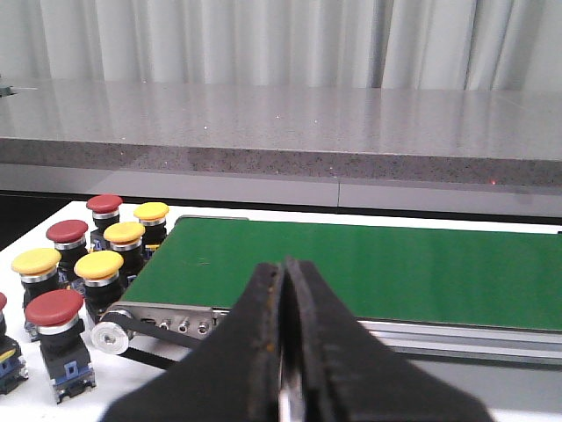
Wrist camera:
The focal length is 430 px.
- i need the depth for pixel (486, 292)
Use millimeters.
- 336 millimeters, roughly.
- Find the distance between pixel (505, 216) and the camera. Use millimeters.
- It's 615 millimeters away.
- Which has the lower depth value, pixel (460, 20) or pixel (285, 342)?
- Pixel (285, 342) is nearer the lens.
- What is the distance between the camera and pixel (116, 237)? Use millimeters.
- Its depth is about 414 millimeters.
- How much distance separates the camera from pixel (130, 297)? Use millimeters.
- Looks like 331 millimeters.
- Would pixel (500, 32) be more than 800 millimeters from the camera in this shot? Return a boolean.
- true
